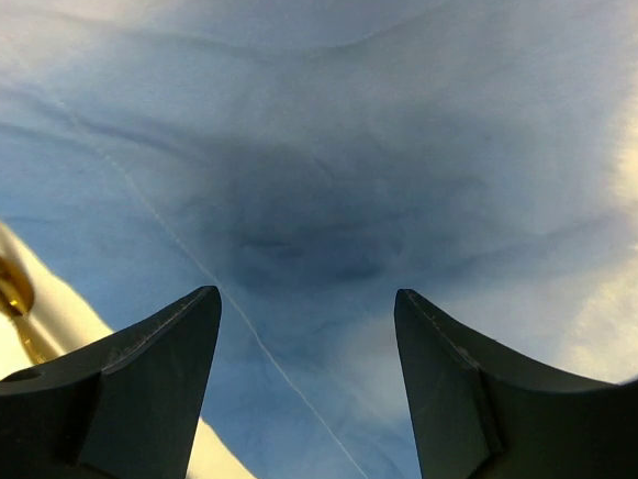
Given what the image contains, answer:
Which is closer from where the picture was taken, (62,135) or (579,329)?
(62,135)

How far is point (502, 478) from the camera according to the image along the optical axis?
0.216 feet

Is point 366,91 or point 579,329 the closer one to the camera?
point 366,91

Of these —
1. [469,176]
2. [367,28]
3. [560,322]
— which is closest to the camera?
[367,28]

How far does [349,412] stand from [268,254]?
0.09m

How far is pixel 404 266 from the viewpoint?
15.7 cm

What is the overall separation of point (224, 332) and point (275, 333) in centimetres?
2.1

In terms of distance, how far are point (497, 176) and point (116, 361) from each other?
0.398 feet

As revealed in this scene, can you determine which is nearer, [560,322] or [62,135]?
[62,135]

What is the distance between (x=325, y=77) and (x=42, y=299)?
5.49 inches

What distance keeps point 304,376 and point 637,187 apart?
0.14m

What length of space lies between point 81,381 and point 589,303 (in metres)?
0.17

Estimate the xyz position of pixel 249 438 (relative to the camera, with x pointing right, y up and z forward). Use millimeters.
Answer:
(-34, -98, 209)

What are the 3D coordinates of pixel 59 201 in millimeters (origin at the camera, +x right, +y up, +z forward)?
(-89, 13, 147)

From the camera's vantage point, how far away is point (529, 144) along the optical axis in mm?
134

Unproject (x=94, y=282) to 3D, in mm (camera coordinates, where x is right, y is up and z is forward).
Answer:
(-86, -17, 164)

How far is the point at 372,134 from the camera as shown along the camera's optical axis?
13.3 centimetres

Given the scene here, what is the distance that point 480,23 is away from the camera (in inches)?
4.63

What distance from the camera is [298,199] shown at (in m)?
0.14

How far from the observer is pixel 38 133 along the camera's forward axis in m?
0.14

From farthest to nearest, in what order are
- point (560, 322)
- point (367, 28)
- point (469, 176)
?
1. point (560, 322)
2. point (469, 176)
3. point (367, 28)

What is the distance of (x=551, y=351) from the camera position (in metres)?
0.18

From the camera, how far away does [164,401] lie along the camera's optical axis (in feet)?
0.32
